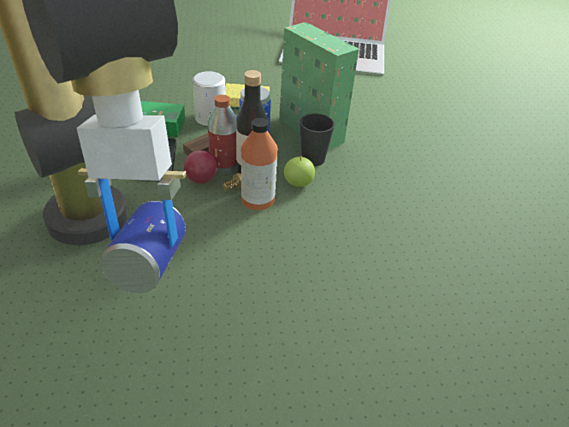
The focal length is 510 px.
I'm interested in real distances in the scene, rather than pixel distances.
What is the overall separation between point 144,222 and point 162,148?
10.7 centimetres

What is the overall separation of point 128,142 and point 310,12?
3.947 ft

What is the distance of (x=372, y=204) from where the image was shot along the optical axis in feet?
3.38

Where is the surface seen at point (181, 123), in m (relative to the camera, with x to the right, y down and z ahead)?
(-0.242, -0.211, 1.196)

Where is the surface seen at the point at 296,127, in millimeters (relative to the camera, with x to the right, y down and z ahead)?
(28, -204, 1206)

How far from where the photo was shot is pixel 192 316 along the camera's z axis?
802 mm

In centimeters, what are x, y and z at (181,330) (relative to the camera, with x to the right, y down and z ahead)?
(-15.6, 17.8, 78.0)

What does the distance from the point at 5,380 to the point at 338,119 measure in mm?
785

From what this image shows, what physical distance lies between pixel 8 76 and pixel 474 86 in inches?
50.07

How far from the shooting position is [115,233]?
65.0 cm

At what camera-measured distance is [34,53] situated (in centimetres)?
72.0

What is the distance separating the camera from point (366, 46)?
1.57 metres

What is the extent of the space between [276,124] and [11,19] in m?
0.65

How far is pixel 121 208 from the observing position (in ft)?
3.04

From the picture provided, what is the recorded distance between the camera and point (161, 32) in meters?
0.51

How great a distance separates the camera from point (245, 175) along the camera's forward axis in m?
0.95

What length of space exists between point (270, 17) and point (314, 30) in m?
0.72

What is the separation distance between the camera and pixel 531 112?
134.5 centimetres
